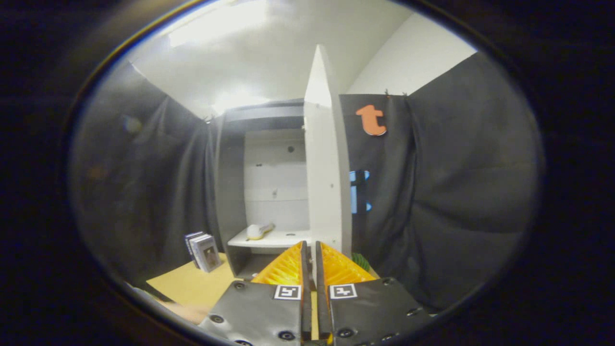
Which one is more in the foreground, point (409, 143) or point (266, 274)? I'd say point (266, 274).
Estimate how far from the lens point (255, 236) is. Estimated at 55.3cm.
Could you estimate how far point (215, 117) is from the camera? Maybe 108.6cm.
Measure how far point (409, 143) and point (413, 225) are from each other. About 66.1cm apart.
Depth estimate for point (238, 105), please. It's 57.1cm away.
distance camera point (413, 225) Point (413, 225) sits about 89.7cm away.
